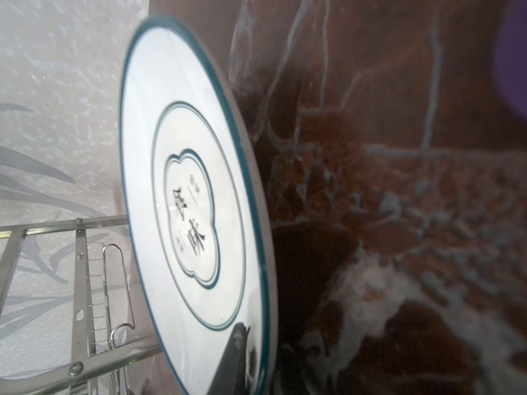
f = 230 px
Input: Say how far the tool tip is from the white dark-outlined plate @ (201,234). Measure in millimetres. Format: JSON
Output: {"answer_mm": 63}
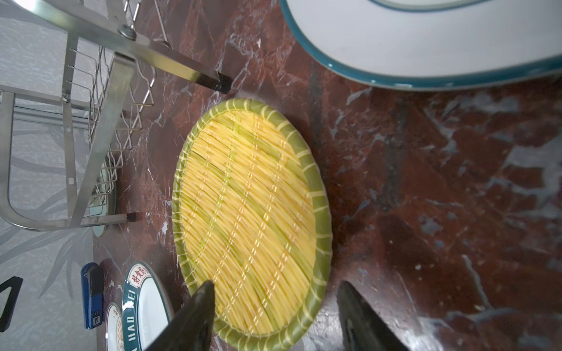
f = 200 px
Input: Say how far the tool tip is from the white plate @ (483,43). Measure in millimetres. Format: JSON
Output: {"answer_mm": 127}
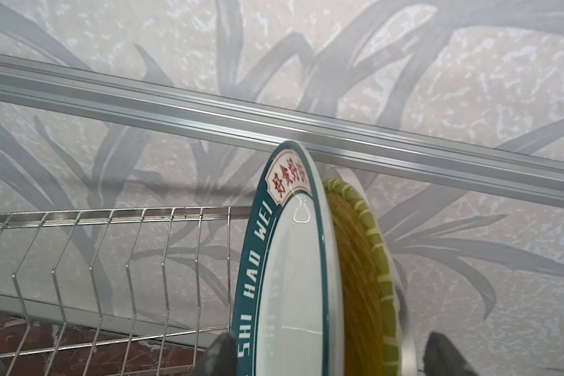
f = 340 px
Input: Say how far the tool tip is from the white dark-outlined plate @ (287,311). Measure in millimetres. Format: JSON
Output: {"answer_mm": 150}
